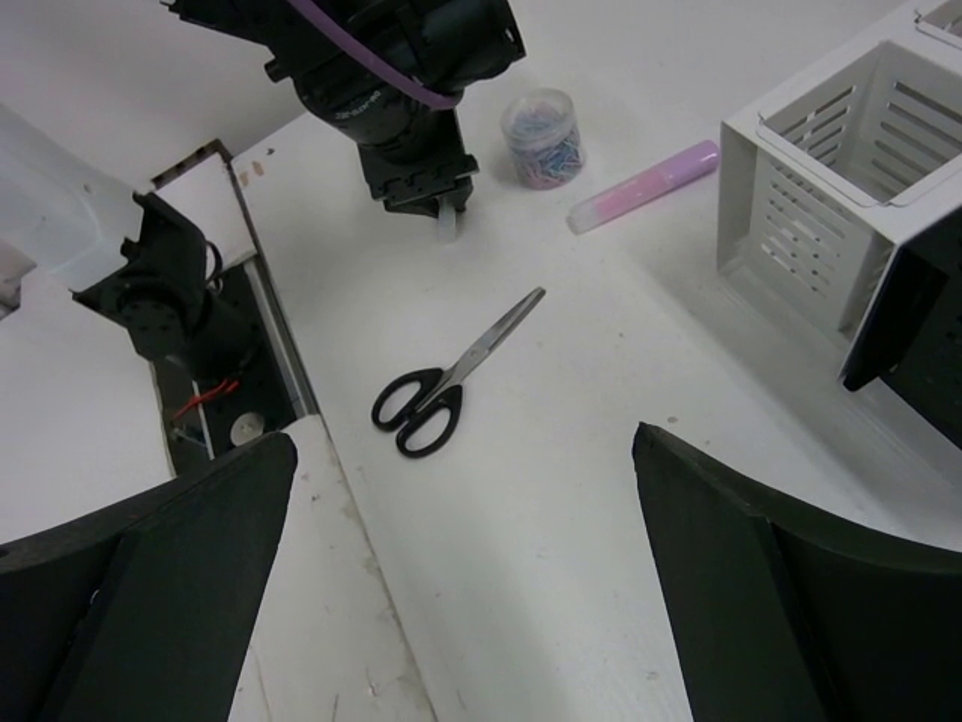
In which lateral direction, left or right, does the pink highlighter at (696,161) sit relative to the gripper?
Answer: Pretty sure it's right.
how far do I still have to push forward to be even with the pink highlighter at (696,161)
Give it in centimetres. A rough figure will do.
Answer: Looks like 31 cm.
